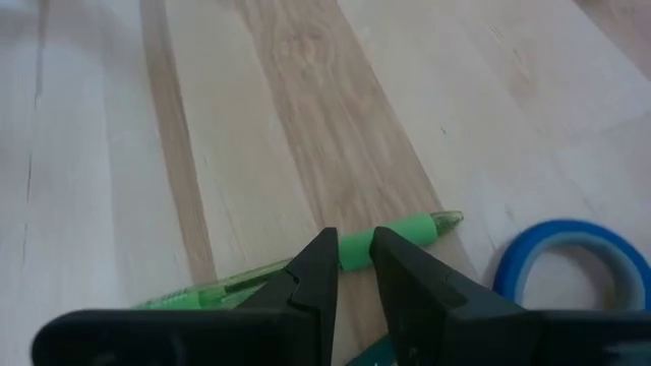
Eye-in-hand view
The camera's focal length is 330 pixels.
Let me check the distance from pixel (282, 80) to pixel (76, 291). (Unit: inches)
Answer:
4.7
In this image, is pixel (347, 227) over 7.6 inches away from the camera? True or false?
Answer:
False.
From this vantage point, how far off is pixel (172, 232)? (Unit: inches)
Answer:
5.1
